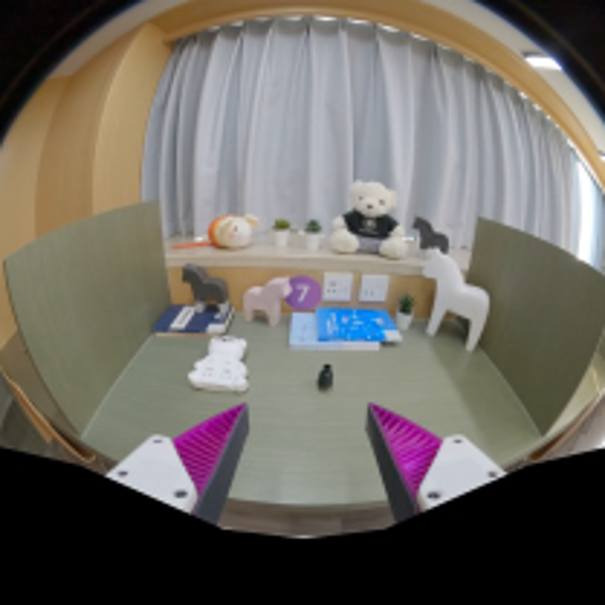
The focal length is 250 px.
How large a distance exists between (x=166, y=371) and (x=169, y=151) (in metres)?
1.040

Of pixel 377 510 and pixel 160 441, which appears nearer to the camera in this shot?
pixel 160 441

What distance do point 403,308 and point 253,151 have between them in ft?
2.743

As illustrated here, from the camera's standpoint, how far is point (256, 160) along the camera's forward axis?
3.259ft

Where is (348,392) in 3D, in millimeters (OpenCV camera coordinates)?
(100, 194, 519)

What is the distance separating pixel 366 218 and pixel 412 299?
0.296 meters

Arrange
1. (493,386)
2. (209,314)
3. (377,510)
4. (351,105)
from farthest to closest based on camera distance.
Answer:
(351,105)
(209,314)
(493,386)
(377,510)

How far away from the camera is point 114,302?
496mm

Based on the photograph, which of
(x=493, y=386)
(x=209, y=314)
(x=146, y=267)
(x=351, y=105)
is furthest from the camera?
(x=351, y=105)

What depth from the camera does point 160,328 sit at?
66.6cm

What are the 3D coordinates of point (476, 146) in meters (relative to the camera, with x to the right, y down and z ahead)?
(0.929, -0.852, 0.899)

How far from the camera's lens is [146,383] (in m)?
0.496

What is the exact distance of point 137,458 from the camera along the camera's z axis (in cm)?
7.4

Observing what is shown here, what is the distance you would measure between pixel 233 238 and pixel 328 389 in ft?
1.769

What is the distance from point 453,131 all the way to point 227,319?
1.332 m

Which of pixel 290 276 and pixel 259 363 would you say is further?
pixel 290 276

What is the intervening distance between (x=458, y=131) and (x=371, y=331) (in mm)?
1153

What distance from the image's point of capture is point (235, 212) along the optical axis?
107.0 centimetres

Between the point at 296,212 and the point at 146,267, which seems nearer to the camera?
the point at 146,267

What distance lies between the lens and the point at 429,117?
0.872m

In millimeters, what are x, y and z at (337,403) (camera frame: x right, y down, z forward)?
(71, 207, 488)

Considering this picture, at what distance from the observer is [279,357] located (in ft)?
2.047

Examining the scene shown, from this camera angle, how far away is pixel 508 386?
48.0 centimetres
